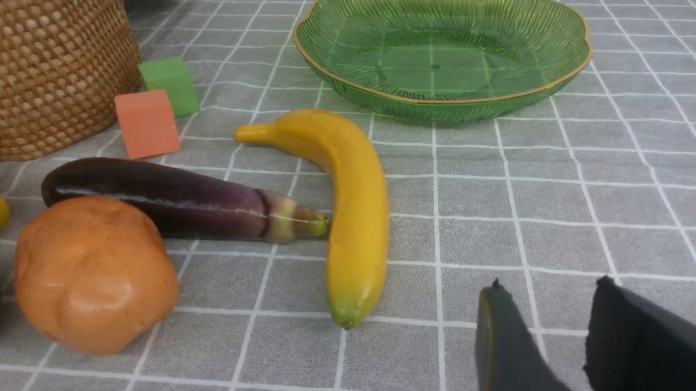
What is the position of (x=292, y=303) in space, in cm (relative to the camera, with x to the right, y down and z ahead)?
(-3.6, 5.3, 26.6)

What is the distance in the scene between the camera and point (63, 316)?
20.9cm

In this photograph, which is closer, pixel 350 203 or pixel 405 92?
pixel 350 203

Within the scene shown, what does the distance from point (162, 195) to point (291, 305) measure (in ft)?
0.31

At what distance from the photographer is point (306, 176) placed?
0.34 m

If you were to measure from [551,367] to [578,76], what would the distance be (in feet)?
0.95

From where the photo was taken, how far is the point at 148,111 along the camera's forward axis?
0.34m

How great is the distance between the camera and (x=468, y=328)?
9.91 inches

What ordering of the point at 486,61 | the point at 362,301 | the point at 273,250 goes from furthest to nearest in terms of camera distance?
the point at 486,61 > the point at 273,250 > the point at 362,301

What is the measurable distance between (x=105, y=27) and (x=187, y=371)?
0.29 metres

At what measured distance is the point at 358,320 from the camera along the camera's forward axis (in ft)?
0.75

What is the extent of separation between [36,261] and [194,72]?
287 mm

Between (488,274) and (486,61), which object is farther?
(486,61)

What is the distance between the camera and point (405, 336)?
24.9 centimetres

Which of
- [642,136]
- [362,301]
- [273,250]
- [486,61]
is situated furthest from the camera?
[486,61]

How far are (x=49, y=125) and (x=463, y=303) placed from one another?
320mm

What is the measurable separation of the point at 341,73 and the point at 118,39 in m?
0.18

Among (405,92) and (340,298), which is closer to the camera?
(340,298)

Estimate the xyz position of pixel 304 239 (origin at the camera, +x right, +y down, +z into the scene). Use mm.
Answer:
(-33, 22, 300)

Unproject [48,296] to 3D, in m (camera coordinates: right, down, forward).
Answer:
(-0.131, 0.039, 0.210)

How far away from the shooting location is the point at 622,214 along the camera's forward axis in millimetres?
307

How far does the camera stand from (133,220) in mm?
244

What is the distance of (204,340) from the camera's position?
0.25 meters
